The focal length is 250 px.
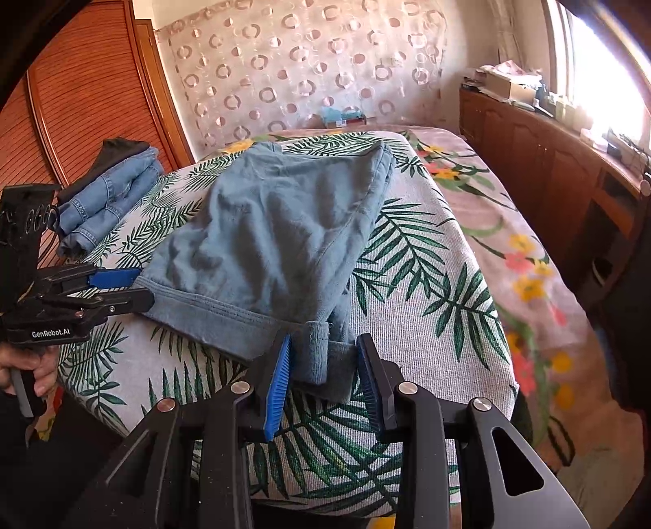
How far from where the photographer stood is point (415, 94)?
4.750ft

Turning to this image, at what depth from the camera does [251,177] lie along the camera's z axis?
275 mm

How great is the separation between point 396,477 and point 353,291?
4.37 inches

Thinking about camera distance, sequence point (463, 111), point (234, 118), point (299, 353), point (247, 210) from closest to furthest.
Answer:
point (299, 353), point (247, 210), point (463, 111), point (234, 118)

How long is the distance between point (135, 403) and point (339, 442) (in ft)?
0.449

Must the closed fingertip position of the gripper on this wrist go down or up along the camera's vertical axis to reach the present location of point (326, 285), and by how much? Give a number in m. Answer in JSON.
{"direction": "up", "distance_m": 0.033}

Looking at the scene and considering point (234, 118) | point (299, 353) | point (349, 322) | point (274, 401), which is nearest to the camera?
point (274, 401)

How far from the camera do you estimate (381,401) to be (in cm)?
7.3

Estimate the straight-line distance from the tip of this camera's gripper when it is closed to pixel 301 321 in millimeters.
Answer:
20

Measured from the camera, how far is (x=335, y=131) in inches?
48.33

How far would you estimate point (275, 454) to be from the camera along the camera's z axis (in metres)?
0.099

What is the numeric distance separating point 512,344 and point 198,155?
2.653 metres

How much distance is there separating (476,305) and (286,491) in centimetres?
14.6

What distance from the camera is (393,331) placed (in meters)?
0.135

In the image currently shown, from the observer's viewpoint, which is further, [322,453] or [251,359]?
[251,359]

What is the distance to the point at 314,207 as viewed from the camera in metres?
0.215

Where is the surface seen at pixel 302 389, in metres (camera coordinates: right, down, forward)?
(-0.011, 0.056, 0.121)

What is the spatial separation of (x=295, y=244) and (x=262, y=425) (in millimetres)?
133

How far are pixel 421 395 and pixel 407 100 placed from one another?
208.8 centimetres

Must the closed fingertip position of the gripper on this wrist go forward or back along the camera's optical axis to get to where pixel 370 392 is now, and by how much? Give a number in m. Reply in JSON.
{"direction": "back", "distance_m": 0.045}

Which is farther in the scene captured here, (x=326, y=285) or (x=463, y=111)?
(x=463, y=111)

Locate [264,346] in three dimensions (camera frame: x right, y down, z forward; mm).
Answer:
(-33, 37, 135)

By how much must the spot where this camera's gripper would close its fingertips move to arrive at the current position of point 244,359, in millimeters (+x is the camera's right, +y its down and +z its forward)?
(-46, 9, 5)

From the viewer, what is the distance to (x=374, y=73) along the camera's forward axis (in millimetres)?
1410

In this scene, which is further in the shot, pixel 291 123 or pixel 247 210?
pixel 291 123

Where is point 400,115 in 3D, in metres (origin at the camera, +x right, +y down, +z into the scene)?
(0.600, -1.266, 1.597)

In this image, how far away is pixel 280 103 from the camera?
65.15 inches
